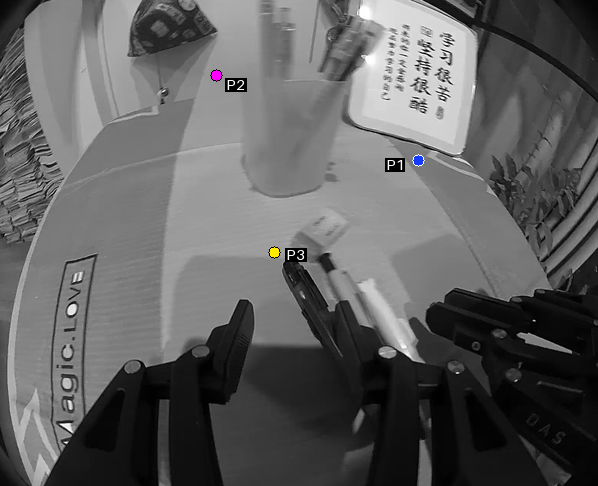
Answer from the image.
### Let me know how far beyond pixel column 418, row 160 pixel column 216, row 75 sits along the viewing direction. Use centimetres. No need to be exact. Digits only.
19

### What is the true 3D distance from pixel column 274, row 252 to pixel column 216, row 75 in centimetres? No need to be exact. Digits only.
53

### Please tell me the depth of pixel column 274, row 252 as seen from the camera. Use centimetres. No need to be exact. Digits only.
15

